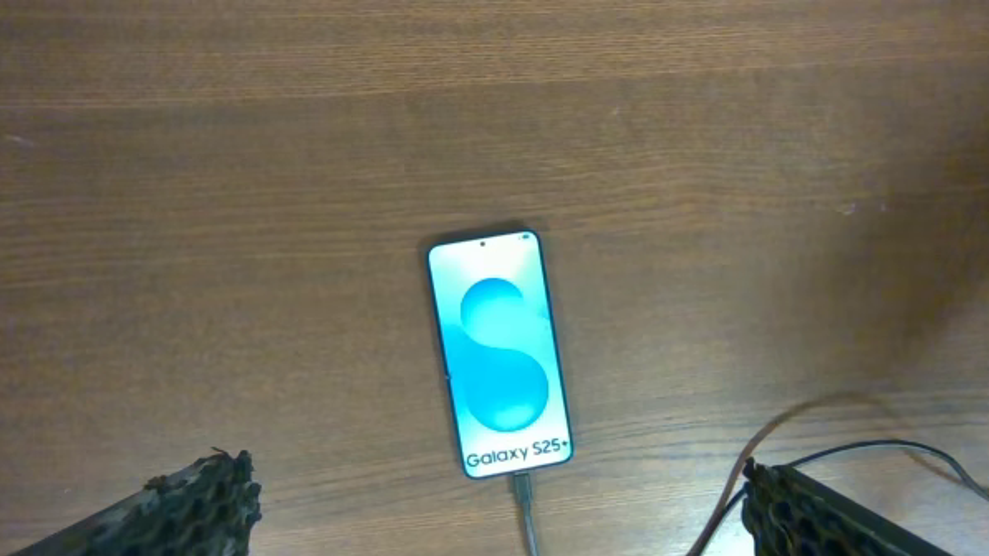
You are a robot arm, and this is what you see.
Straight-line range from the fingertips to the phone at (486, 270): 26 cm.
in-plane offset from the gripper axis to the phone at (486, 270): Left by 2 cm, down by 7 cm.
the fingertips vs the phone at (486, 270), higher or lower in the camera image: Lower.
